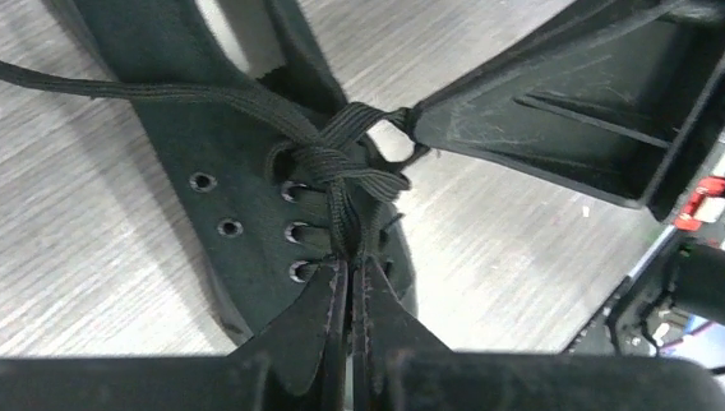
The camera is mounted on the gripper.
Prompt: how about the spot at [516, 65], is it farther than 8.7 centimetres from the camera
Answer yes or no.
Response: yes

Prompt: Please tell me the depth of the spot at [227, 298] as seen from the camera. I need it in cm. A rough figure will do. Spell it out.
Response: twenty-one centimetres

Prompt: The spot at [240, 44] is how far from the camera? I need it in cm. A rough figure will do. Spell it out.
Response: eighteen centimetres

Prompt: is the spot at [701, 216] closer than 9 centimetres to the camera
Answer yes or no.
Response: no

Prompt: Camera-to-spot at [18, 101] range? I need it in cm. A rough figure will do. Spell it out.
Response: seventeen centimetres

